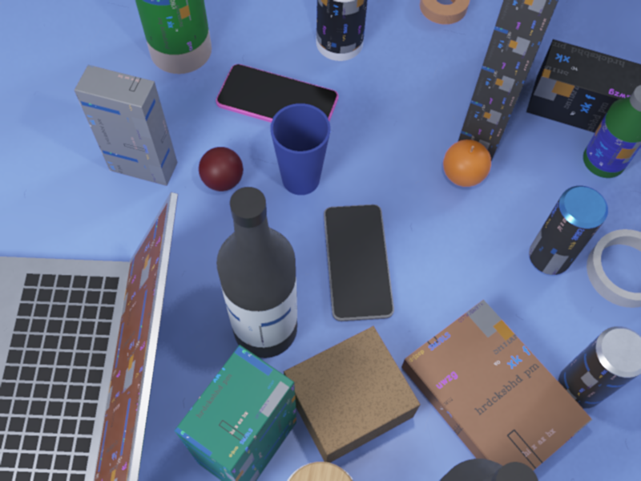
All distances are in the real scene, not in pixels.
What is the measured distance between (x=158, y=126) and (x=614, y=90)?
572mm

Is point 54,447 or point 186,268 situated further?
point 186,268

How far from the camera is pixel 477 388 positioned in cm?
82.3

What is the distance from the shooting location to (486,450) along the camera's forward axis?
79.4 centimetres

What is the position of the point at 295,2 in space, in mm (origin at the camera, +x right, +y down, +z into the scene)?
(-38, -355, 1113)

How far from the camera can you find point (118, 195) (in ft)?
3.153

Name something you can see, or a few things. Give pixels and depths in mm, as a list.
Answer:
- bottle (258, 278): 686 mm
- can (603, 366): 737 mm
- cup (300, 136): 937 mm
- ball (220, 168): 920 mm

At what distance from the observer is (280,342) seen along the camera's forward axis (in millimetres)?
836

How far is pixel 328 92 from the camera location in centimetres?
103.0

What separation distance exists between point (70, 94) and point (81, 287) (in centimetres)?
29.8

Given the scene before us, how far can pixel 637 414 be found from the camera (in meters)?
0.847

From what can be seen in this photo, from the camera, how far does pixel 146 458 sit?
81.5 cm

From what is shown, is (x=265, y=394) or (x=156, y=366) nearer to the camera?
(x=265, y=394)

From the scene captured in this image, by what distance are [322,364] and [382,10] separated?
56.9cm

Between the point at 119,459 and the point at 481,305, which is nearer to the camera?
the point at 119,459

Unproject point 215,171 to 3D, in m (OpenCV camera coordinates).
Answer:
(-0.130, -0.085, 0.920)

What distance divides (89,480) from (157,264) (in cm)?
25.5

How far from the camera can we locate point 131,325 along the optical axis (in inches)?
30.93
